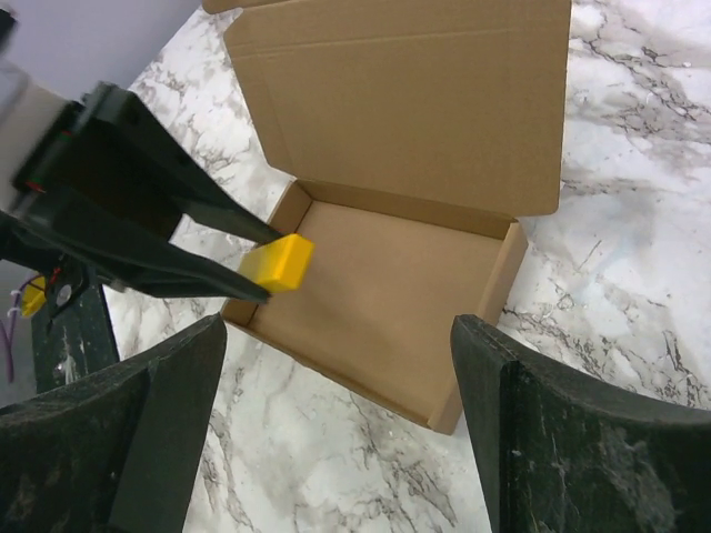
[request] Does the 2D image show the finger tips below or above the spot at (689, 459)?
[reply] above
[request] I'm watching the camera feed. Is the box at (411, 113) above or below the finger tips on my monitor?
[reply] above
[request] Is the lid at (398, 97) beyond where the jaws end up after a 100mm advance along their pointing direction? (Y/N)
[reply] Y
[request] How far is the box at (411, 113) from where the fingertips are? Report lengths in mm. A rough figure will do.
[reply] 160
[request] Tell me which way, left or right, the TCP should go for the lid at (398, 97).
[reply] right
